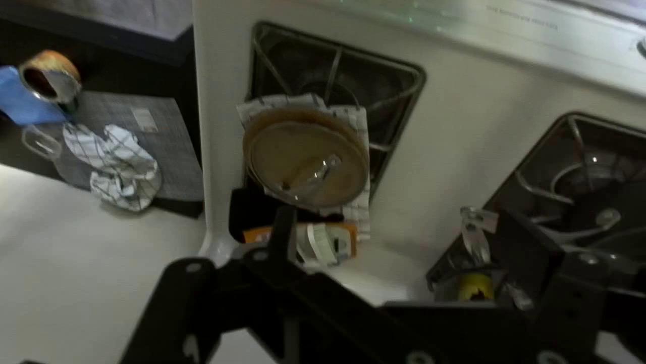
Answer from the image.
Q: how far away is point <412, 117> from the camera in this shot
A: 48.7 cm
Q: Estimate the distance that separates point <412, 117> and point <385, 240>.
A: 27.4 cm
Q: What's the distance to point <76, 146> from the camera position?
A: 90.1 cm
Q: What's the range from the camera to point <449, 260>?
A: 66.5 cm
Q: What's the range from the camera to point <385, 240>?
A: 68.2 cm
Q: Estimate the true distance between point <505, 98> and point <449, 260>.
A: 32.9 cm
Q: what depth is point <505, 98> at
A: 43.9 cm
